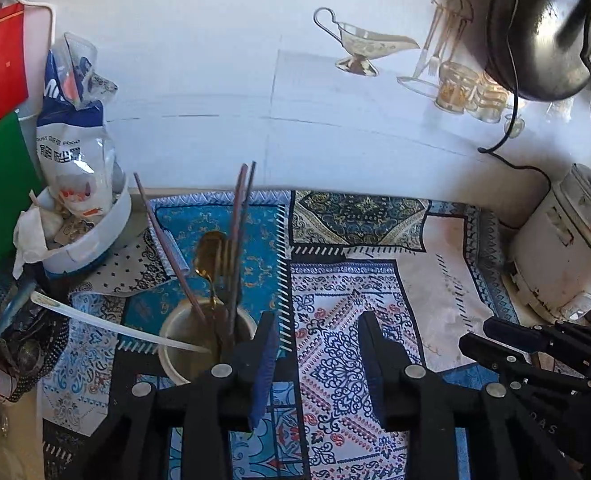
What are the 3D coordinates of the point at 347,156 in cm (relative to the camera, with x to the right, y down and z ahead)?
(7.6, -12.5, 39.0)

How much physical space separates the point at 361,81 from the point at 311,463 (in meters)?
0.46

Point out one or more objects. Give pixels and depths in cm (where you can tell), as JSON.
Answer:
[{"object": "white bowl", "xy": [96, 235], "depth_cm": 27.0}, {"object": "food bag", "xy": [74, 142]}, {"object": "white utensil", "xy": [117, 328]}, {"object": "dark pan", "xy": [538, 35]}, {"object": "white tiled wall", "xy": [212, 75], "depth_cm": 29.2}, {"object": "gold spoon", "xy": [210, 249], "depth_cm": 22.1}]

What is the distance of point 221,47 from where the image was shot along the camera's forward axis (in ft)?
0.87

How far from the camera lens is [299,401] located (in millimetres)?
274

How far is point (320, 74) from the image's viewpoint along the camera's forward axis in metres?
0.30

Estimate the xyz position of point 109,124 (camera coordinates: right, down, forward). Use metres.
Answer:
(-0.284, -0.176, 0.318)

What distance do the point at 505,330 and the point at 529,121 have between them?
0.39 m

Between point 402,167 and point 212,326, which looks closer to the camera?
point 212,326

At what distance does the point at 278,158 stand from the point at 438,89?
0.25m

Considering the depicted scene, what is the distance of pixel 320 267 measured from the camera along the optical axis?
0.41m

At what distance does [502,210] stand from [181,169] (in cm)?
62.0

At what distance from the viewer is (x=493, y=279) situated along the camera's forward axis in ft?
1.42

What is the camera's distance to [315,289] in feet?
1.24

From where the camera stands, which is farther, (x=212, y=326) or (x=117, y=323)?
(x=117, y=323)

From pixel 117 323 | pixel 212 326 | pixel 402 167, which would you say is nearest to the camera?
pixel 212 326

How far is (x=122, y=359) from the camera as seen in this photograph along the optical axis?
27.0 centimetres

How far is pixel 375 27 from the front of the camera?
0.24m
